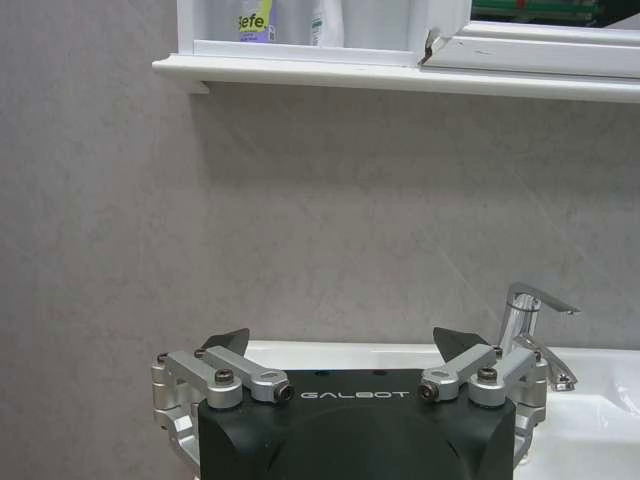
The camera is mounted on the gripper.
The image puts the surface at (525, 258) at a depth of 0.607 meters.
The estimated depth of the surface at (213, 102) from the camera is 0.547 meters.
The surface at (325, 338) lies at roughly 0.622 meters from the camera.
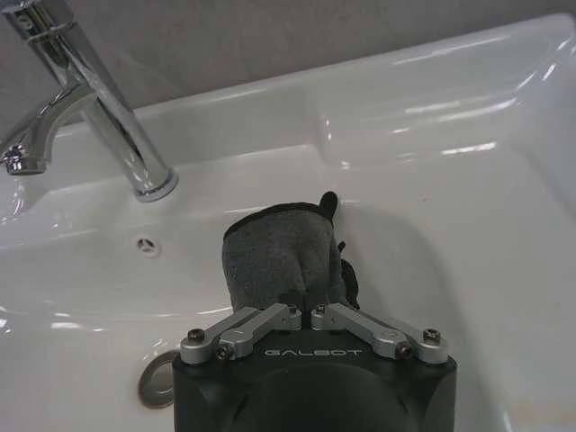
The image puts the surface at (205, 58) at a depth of 0.358 meters.
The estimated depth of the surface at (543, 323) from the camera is 0.180 meters.
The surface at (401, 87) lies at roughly 0.323 meters from the camera.
